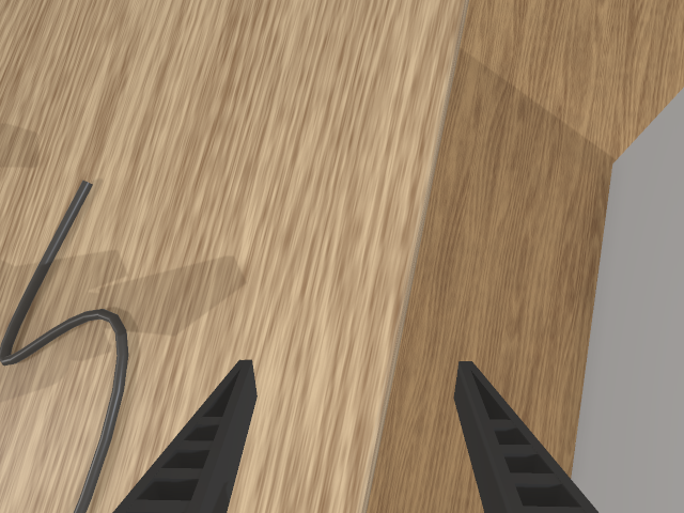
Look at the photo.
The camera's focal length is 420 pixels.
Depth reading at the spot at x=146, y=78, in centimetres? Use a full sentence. From where the picture was taken, the spot at x=146, y=78 is about 31.7 centimetres away.
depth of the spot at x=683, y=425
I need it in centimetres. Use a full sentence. In this image, the depth of the spot at x=683, y=425 is roughly 46.7 centimetres.
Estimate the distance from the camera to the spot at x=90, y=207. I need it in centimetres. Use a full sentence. In camera coordinates, the spot at x=90, y=207 has a depth of 30.5 centimetres.
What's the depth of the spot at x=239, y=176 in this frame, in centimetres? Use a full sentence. The spot at x=239, y=176 appears at a camera distance of 28.0 centimetres.
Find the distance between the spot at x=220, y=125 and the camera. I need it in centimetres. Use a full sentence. The image puts the spot at x=220, y=125 at a depth of 29.2 centimetres.
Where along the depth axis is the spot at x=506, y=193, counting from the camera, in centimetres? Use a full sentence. In this image, the depth of the spot at x=506, y=193 is roughly 92.2 centimetres.
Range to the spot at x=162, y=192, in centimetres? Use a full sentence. The spot at x=162, y=192 lies at roughly 29.2 centimetres from the camera.
